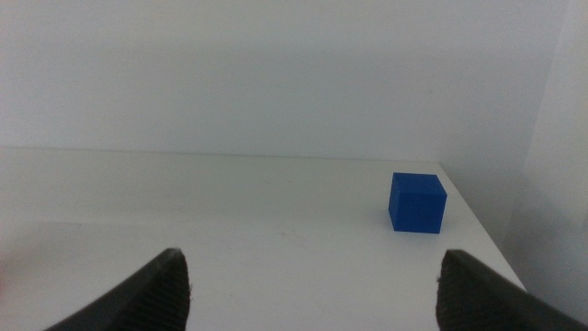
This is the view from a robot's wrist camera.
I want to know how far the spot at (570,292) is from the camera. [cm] 58 cm
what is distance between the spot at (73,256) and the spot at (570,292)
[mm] 634 mm
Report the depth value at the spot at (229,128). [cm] 68 cm
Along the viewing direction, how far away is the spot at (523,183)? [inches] 28 in
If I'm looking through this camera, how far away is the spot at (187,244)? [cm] 45 cm
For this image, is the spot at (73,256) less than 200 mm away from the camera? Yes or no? no
